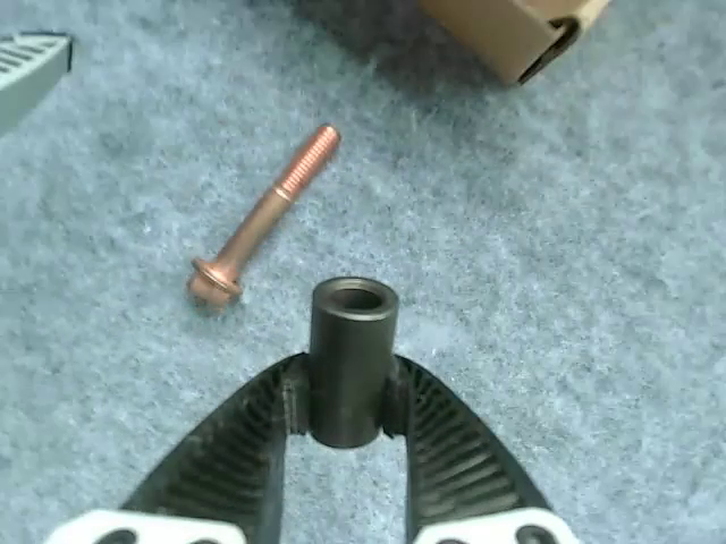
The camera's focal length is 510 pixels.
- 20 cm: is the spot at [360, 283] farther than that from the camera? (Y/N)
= N.
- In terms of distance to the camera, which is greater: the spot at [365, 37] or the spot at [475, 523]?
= spot at [365, 37]
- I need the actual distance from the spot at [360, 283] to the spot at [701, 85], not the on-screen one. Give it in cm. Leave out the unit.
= 16.0
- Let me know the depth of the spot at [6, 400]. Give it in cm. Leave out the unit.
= 19.1
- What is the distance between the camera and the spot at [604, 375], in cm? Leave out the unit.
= 19.3
